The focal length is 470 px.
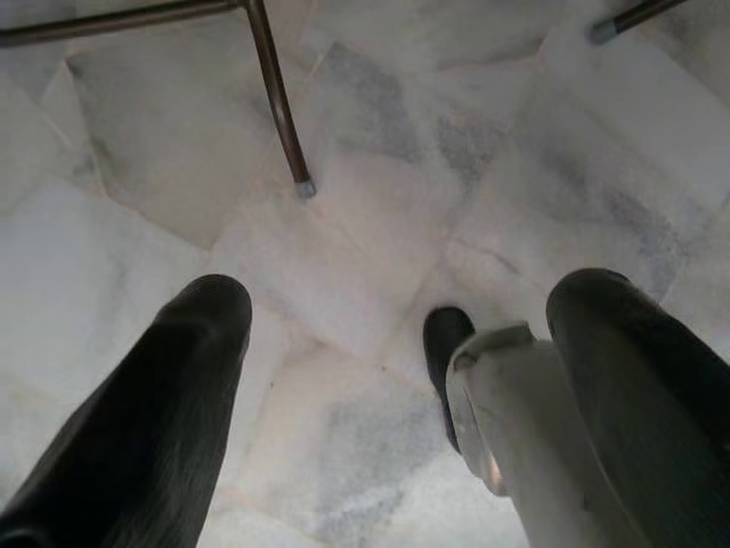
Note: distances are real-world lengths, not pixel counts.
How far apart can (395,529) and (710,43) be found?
2.228 feet

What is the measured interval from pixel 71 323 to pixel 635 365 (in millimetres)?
646

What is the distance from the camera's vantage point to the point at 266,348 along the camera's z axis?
1.833ft

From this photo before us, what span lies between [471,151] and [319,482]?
17.15 inches

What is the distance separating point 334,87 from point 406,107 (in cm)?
8.9

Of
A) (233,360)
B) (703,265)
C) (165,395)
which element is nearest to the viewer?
(165,395)

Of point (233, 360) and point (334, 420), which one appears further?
point (334, 420)

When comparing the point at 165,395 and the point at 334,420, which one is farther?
the point at 334,420

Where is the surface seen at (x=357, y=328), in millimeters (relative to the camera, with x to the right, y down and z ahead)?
(-12, 67, 555)

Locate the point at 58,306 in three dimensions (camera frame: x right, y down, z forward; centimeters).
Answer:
(-38.3, 4.2, 57.1)

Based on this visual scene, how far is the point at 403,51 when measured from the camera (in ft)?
1.799

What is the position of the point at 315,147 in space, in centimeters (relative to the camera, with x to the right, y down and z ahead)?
(-6.3, -14.9, 55.5)

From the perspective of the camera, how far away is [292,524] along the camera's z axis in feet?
1.833

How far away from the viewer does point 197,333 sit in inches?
3.00

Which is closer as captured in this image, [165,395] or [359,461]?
[165,395]

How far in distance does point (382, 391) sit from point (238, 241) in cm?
24.9

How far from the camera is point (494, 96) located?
21.50 inches

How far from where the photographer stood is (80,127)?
0.572m

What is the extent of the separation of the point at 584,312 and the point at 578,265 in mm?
502

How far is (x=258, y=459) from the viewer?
0.559 m

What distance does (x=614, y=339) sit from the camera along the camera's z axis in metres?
0.078

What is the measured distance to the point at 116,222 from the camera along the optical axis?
22.43 inches

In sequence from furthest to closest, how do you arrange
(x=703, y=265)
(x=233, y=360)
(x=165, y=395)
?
(x=703, y=265), (x=233, y=360), (x=165, y=395)
